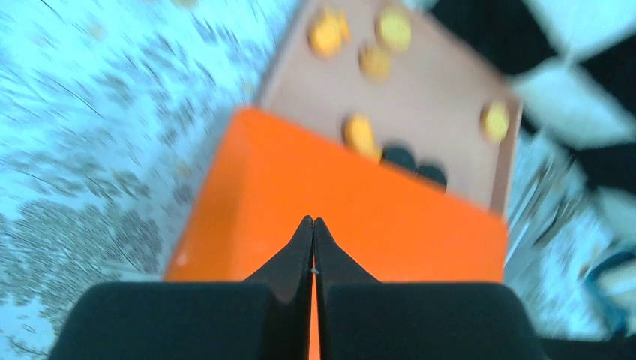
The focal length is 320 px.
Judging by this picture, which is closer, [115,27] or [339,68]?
[115,27]

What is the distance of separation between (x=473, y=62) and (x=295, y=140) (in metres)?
0.302

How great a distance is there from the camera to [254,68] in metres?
0.342

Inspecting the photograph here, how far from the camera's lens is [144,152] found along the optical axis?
11.32 inches

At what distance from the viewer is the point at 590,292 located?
20.87 inches

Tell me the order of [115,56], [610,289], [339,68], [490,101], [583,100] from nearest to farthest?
[115,56] → [339,68] → [583,100] → [490,101] → [610,289]

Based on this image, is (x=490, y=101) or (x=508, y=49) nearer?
(x=508, y=49)

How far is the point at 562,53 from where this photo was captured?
35.5 centimetres

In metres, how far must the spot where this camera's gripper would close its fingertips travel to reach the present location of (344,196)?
0.140

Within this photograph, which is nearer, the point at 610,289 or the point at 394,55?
the point at 394,55

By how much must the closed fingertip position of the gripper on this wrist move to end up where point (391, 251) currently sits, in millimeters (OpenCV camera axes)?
(68, 44, 149)

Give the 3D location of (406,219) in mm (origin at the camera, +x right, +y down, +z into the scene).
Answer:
(83, 35, 310)

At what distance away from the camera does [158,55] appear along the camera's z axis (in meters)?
0.302

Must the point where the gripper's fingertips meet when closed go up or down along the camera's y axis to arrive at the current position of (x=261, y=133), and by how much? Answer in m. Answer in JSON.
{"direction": "up", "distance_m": 0.060}

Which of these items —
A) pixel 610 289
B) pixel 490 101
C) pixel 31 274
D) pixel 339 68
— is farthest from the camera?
pixel 610 289

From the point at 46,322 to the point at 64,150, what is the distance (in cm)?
13.6

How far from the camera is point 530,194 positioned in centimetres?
51.3

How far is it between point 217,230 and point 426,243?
0.197 m

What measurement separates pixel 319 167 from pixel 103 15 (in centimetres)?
23.8

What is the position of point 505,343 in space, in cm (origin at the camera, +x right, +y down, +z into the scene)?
(1.7, 1.5, 3.0)

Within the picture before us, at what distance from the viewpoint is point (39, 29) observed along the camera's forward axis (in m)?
0.266

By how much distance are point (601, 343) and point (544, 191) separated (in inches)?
10.21

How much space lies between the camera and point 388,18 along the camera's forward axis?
15.38 inches

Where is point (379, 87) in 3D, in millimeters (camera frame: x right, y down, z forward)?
(73, -116, 388)

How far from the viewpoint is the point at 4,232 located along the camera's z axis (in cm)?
24.1

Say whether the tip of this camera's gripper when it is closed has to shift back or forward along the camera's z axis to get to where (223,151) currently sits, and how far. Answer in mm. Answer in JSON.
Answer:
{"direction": "forward", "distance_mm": 101}

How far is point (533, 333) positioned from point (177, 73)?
1.115ft
